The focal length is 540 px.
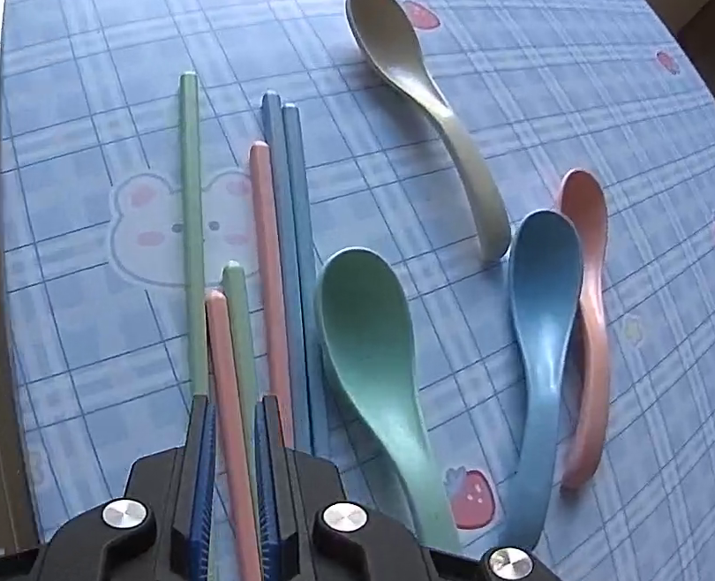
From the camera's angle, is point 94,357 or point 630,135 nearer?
point 94,357

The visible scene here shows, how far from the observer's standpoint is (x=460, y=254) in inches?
9.38

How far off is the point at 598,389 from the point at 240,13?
243mm

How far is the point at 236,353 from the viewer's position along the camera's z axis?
0.613ft

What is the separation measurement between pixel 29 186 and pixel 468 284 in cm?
18.5

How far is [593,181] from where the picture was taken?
10.13 inches

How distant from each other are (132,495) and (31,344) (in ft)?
0.361

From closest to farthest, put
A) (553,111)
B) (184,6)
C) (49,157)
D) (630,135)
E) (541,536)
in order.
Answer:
(49,157)
(541,536)
(184,6)
(553,111)
(630,135)

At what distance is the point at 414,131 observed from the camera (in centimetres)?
25.3

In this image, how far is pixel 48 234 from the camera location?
17.6cm

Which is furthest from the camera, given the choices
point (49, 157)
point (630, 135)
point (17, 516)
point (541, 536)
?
point (630, 135)

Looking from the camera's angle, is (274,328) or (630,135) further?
(630,135)

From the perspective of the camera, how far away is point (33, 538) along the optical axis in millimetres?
113

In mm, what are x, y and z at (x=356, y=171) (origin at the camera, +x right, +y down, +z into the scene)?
(0, -51, 233)

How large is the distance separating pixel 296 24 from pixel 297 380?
177mm

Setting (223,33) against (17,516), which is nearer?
(17,516)

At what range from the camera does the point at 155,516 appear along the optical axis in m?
0.078

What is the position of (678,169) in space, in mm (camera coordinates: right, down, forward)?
(238, -81, 338)

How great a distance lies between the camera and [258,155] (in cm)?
21.2

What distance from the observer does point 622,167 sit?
12.18 inches

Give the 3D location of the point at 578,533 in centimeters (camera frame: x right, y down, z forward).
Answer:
(10.7, 10.9, 21.9)

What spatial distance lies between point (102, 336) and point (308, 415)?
78 millimetres

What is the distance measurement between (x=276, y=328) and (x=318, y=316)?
0.055ft
